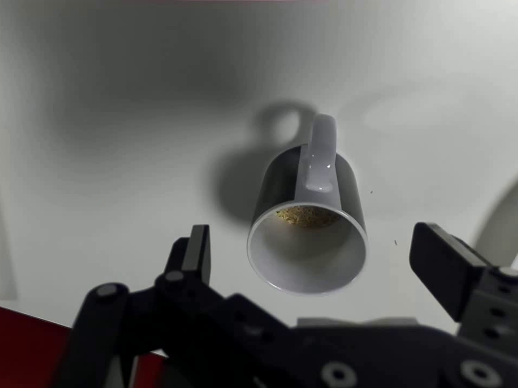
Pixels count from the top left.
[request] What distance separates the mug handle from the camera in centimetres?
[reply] 25.3cm
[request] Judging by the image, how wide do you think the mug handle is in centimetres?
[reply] 1.9cm
